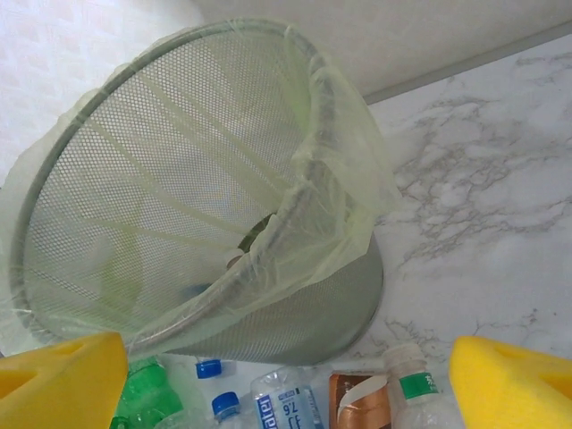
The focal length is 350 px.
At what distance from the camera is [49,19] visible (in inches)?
17.55

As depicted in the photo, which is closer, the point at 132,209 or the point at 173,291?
the point at 132,209

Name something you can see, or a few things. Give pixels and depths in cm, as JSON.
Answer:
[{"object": "bin", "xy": [345, 295], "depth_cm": 29.4}]

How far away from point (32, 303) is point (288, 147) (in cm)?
27.0

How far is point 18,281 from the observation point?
24.1cm

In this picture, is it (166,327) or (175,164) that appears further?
(175,164)

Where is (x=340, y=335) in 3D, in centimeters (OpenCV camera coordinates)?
(5.4, 11.6, 34.4)

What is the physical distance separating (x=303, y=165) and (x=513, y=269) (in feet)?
1.04

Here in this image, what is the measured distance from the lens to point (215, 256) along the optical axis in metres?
0.47

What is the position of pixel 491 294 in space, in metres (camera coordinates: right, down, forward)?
(0.216, 0.081, 0.367)

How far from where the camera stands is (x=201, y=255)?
1.478ft

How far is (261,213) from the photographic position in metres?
0.50

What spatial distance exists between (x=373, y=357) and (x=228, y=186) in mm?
262

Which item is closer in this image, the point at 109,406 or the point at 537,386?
the point at 537,386

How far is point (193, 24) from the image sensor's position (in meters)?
0.46

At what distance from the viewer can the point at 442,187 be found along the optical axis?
0.44 meters

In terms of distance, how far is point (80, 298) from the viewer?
0.27 m

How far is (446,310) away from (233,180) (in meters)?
0.29
